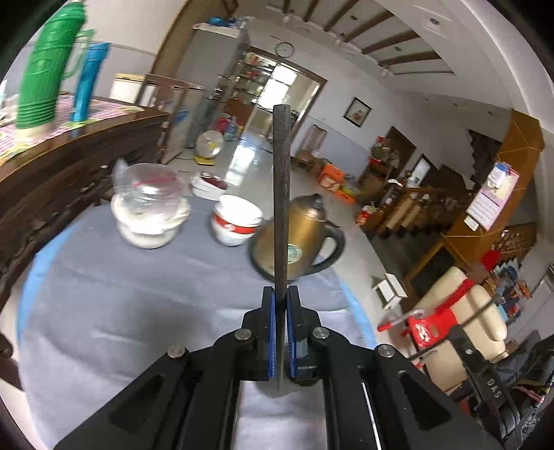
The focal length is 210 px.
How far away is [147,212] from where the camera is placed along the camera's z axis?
355 mm

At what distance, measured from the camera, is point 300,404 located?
30.1cm

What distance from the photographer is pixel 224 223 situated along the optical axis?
492mm

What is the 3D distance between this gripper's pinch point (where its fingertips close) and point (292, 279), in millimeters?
425

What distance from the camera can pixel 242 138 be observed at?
4264 millimetres

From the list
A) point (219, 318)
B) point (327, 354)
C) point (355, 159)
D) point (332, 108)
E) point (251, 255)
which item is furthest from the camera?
point (355, 159)

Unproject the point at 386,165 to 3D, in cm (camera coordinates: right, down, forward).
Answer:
(272.0, -177.1, 455.1)

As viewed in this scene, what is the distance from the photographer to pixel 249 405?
0.268 m

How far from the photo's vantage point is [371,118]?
12.759 feet

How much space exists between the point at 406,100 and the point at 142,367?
5716 mm

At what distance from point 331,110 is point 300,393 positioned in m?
4.747

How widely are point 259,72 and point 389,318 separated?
15.496ft

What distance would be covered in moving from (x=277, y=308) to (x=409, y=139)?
573.5 centimetres

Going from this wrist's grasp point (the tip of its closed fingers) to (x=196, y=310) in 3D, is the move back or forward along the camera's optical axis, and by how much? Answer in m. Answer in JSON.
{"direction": "forward", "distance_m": 0.240}

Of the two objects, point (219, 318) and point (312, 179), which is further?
point (312, 179)

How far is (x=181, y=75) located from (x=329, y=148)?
11.080ft

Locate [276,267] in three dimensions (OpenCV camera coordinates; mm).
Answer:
(0, 15, 104)

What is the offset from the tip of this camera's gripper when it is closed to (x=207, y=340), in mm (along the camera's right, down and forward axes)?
(-121, 148, 203)

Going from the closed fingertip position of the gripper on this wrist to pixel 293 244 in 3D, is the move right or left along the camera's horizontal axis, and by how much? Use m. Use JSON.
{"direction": "right", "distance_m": 0.039}

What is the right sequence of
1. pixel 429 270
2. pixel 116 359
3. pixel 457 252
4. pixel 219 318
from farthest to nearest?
pixel 429 270 > pixel 457 252 > pixel 219 318 > pixel 116 359

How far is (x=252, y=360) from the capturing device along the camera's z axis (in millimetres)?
70

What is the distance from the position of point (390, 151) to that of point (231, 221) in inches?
205.62

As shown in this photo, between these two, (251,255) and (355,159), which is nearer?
(251,255)

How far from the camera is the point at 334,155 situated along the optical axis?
4390 mm

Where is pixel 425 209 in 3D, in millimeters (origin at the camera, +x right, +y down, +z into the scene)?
(2458, -460, 2852)

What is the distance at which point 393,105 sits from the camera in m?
3.622

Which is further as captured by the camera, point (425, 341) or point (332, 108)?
point (332, 108)
